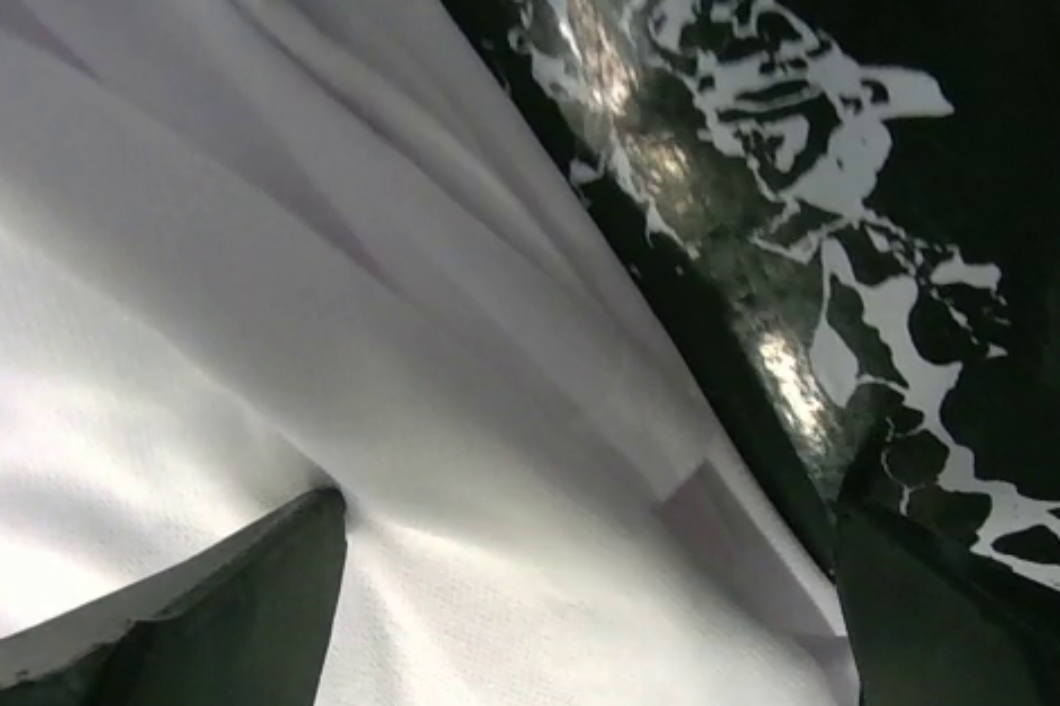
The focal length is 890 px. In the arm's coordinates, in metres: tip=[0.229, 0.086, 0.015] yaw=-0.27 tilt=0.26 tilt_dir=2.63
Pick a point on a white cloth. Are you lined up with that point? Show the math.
White cloth: pixel (219, 240)
Spot straight below the gripper: (582, 517)
Gap right in the picture ≈ -0.041 m
Gap up in the picture ≈ 0.058 m
Picture right, in the arm's axes = (cos(yaw), sin(yaw)) = (cos(-0.27), sin(-0.27)) = (0.964, -0.267)
Picture up, in the arm's axes = (-sin(yaw), cos(yaw)) = (0.267, 0.964)
Move = gap right · picture right + gap up · picture up = -0.041 · (0.964, -0.267) + 0.058 · (0.267, 0.964) = (-0.024, 0.067) m
Goal = tip + move = (0.229, 0.086) + (-0.024, 0.067) = (0.205, 0.153) m
Length of the move = √((-0.024)² + 0.067²) = 0.071 m
Lined up (within 0.02 m)? 0.071 ≥ 0.02, so no
